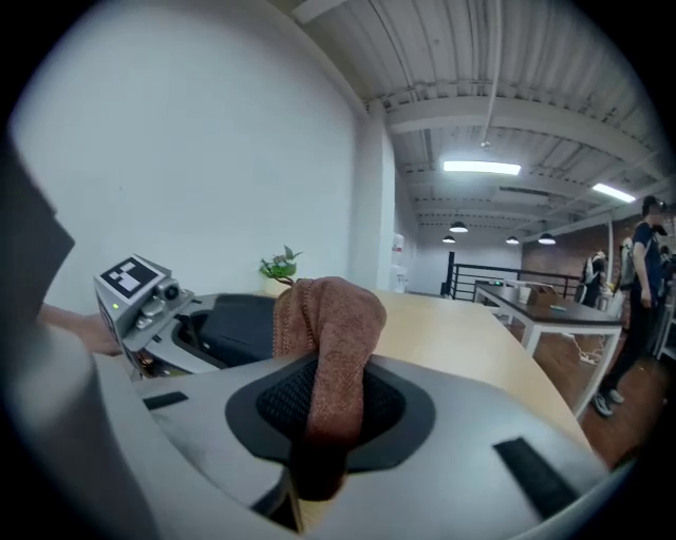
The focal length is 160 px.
- extra camera distance point (261,175) compared to point (195,214): 0.211 meters.
- point (225,352) distance from viewpoint: 0.121 meters.
- point (389,336)/point (372,247) closer to camera: Point (389,336).
- shallower of point (339,128) and point (279,199): Point (279,199).
- 3D dist point (261,175) to point (372,247): 1.128 meters.
- range point (225,352) to point (389,336): 0.360 meters.
